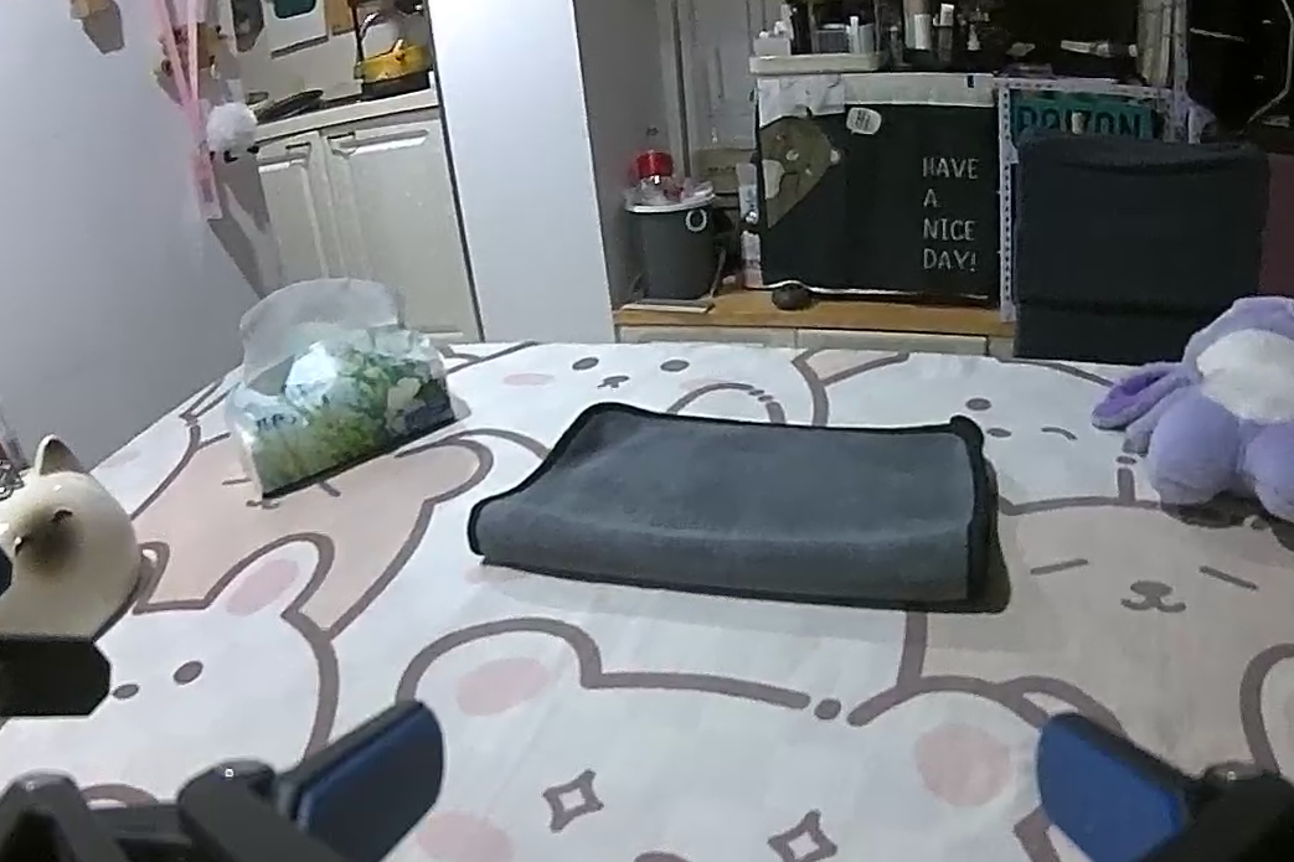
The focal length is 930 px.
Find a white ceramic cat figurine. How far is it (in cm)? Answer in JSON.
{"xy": [63, 531], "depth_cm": 48.3}
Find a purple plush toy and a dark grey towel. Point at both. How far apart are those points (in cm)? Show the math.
Purple plush toy: at (1263, 403), depth ~ 50.7 cm
Dark grey towel: at (643, 497), depth ~ 57.6 cm
Gap in the image plane ~ 39.0 cm
Depth gap = 57.6 - 50.7 = 6.9 cm
Total distance = sqrt(gap in the image plane**2 + depth gap**2) = sqrt(39.0**2 + 6.9**2) = 39.6 cm
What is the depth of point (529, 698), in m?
0.445
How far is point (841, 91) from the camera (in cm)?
208.7
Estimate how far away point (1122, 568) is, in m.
0.492
